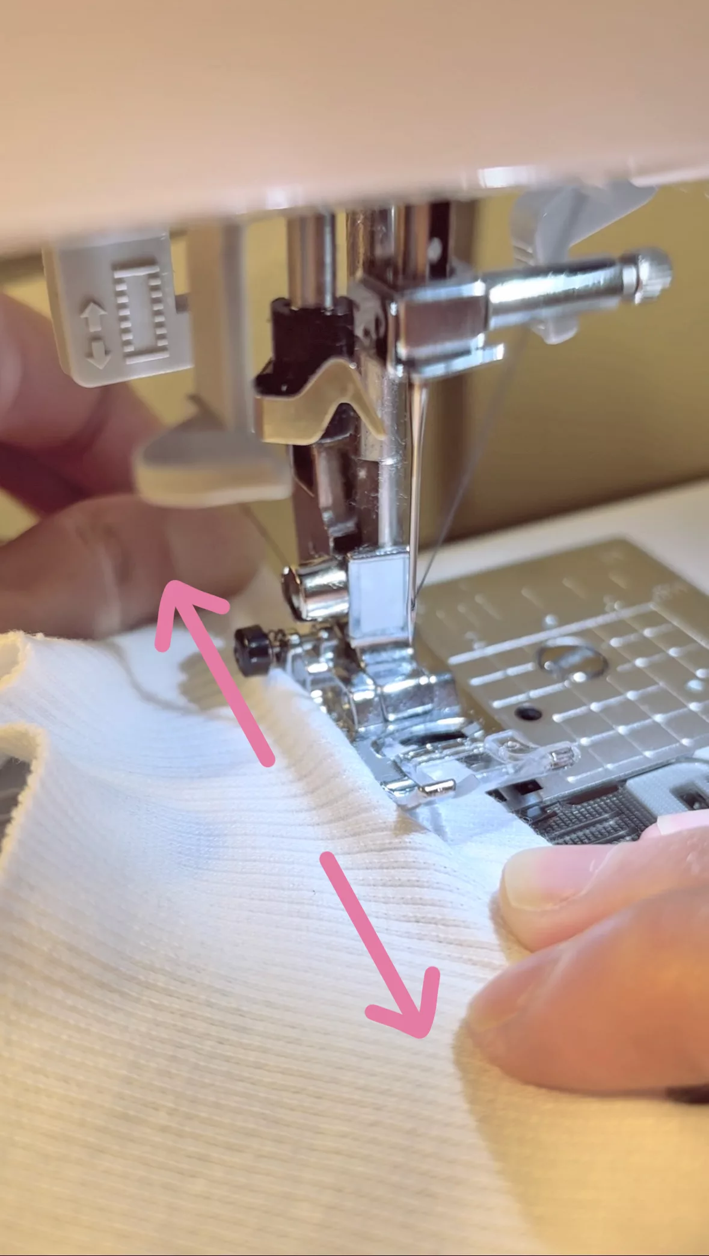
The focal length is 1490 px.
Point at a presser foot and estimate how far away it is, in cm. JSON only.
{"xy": [400, 716], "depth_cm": 14.8}
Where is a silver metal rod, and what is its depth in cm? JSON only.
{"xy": [414, 488], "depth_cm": 13.5}
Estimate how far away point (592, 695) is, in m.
0.15
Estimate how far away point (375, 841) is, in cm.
13.0
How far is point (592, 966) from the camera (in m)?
0.11
